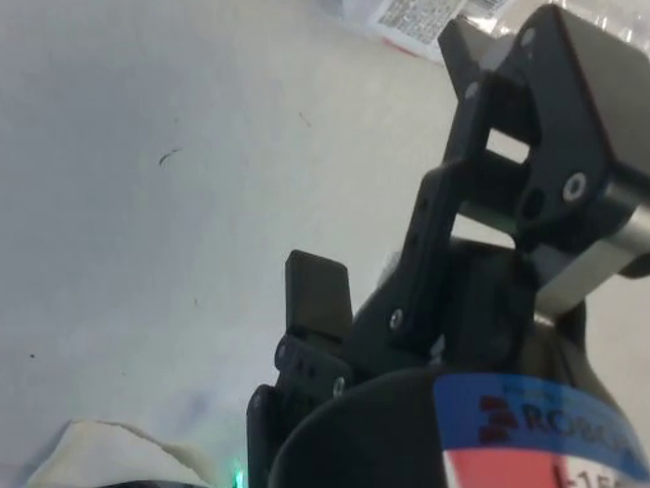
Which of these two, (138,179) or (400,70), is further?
(138,179)

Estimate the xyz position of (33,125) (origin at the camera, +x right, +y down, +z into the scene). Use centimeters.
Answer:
(-15.2, -6.2, 40.3)

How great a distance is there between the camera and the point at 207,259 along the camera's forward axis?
48.5cm

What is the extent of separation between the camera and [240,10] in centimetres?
36.5

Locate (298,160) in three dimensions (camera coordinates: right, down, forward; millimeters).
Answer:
(-15, -47, 432)

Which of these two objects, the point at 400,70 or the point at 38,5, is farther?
the point at 400,70

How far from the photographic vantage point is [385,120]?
1.368 ft

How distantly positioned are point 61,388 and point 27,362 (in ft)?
0.129

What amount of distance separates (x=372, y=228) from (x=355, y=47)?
12.5cm

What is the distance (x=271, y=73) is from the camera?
39.0 centimetres

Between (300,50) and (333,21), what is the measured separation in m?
0.022

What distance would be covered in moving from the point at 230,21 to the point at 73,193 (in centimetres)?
14.3

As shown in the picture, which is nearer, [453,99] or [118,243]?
[453,99]

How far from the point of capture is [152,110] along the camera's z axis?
0.402 m

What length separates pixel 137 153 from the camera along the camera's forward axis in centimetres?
42.1

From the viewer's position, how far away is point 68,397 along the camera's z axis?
0.585 meters

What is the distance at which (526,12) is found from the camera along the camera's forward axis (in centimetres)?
31.1

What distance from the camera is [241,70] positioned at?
38.8cm

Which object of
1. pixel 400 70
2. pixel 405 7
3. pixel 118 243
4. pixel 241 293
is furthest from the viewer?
pixel 241 293

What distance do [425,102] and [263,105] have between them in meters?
0.084

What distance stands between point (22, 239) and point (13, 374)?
5.77 inches

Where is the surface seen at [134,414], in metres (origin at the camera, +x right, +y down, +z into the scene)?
(-0.150, 0.134, 0.604)

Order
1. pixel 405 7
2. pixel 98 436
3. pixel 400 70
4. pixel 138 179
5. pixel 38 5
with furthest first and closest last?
1. pixel 98 436
2. pixel 138 179
3. pixel 400 70
4. pixel 38 5
5. pixel 405 7
